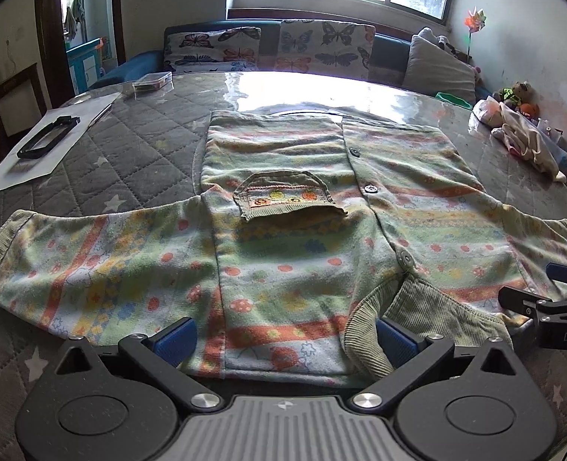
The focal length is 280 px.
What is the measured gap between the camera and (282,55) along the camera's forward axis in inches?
59.70

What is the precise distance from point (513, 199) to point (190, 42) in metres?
1.815

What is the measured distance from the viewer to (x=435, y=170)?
30.2 cm

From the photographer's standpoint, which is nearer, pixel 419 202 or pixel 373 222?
pixel 373 222

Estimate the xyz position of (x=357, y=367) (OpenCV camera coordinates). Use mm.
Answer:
(40, 74, 134)

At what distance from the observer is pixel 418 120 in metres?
0.417

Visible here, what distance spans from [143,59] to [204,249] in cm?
167.1

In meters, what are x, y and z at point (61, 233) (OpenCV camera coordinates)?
(-0.199, -0.003, 0.190)

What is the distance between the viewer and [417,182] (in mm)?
278

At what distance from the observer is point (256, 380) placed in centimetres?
13.0

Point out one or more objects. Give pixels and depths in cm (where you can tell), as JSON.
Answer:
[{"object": "clear box", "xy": [152, 82]}, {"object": "quilted grey cover", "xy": [135, 147], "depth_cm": 29.3}, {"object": "corduroy collar", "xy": [416, 312], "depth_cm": 15.9}, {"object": "chest pocket", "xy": [285, 196]}]

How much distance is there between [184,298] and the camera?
157 mm

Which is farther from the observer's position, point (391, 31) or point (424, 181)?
point (391, 31)

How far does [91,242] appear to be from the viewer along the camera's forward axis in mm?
186

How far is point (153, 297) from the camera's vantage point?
0.514 ft

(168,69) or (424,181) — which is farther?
(168,69)

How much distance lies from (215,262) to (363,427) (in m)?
0.143

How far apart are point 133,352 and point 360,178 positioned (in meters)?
0.242
